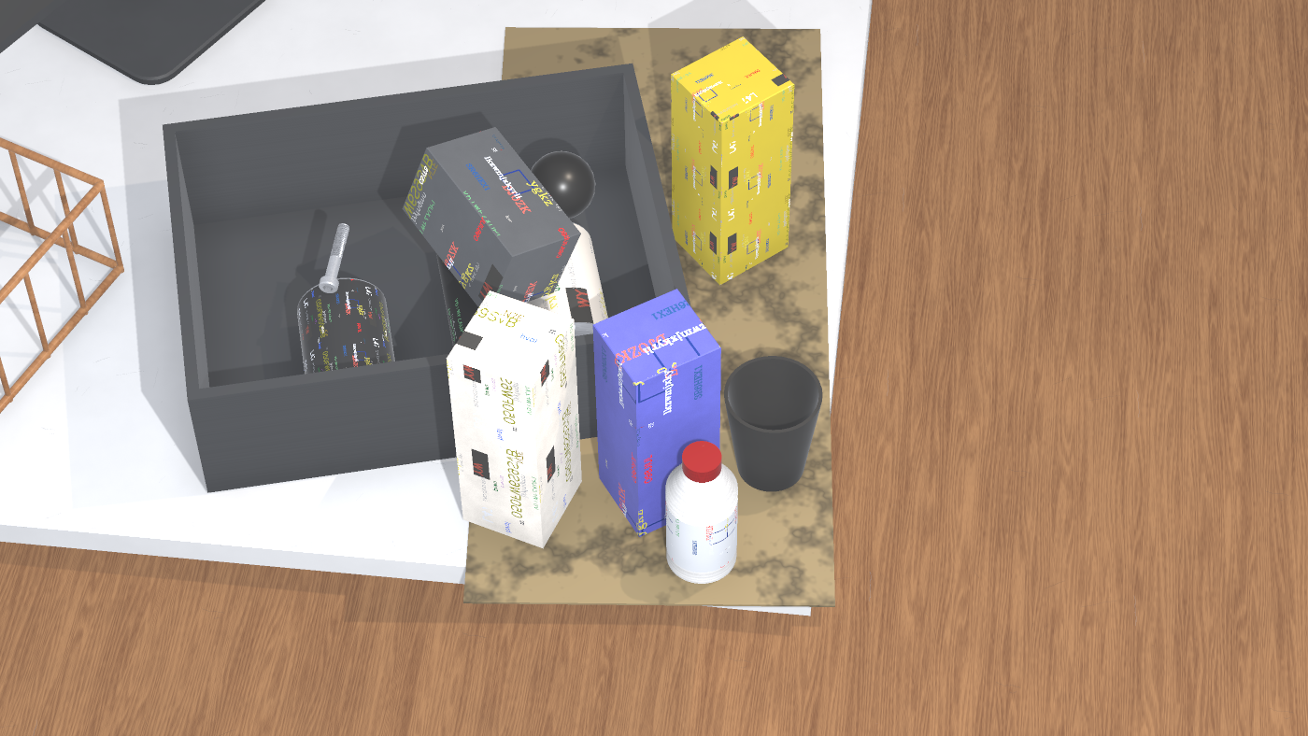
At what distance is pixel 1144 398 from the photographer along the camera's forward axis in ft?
11.085

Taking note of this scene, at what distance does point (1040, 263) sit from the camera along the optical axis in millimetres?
3513

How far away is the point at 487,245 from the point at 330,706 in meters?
0.997

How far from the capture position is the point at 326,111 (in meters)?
2.408

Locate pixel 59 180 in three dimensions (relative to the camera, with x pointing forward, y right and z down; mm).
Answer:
(2401, -498, -157)

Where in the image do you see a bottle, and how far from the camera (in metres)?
(702, 516), 2.177 metres

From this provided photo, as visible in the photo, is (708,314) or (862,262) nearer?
(708,314)

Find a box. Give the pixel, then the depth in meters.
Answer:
[652,401], 2.150 meters

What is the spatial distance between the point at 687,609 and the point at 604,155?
829 mm

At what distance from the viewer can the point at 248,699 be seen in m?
3.127

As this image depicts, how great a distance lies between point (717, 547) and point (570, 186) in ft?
1.124

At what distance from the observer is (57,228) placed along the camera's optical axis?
233.9cm

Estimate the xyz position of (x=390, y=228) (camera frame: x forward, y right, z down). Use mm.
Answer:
(2481, -228, -121)

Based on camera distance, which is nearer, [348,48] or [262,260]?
[262,260]

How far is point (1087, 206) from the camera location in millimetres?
3572

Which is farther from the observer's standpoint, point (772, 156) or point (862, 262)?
point (862, 262)

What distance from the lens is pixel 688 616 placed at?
3190mm

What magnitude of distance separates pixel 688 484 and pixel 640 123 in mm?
370

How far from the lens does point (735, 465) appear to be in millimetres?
2319
